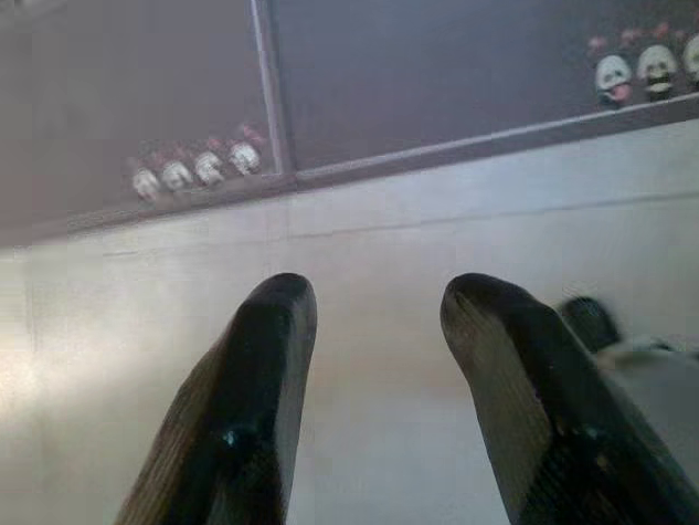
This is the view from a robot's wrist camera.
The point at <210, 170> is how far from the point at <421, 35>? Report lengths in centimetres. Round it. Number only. 38
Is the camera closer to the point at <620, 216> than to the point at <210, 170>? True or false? true
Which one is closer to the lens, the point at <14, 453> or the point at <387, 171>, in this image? point at <387, 171>
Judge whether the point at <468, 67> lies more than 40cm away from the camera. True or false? true
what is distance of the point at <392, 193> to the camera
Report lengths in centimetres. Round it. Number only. 64
